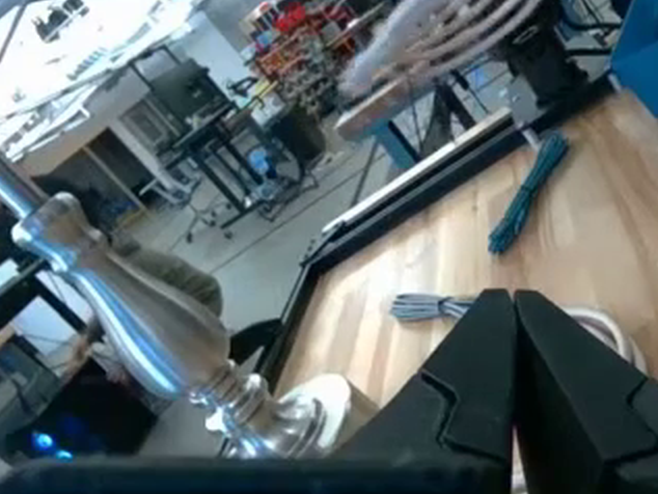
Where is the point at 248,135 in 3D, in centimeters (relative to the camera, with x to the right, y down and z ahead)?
(-55.8, -80.6, 501.9)

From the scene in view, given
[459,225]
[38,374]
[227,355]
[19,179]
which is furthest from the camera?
[38,374]

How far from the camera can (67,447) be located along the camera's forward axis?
398.5 centimetres

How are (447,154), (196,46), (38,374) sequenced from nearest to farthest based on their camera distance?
(447,154) → (38,374) → (196,46)

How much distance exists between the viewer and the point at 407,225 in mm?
790

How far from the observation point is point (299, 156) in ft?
16.694

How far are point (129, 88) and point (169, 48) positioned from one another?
38.1 cm

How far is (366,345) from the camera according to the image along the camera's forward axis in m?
0.600

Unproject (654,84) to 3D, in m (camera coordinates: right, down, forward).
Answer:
(0.274, -0.138, 0.523)

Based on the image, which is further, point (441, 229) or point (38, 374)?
point (38, 374)

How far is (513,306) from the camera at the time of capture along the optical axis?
9.5cm

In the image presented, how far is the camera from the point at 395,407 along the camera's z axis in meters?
0.068

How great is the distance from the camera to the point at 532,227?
21.70 inches

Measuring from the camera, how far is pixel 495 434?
0.061 metres

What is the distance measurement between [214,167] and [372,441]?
16.753 feet

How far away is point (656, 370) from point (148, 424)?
4.213 metres

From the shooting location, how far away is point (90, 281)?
439 mm

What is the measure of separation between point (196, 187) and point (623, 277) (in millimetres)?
4851

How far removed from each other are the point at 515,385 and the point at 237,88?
5.033 metres

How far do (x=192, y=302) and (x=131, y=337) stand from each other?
0.140ft

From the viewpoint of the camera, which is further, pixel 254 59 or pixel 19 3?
pixel 254 59

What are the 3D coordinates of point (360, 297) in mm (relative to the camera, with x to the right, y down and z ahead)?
(35, 52, 707)

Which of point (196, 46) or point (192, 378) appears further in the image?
point (196, 46)
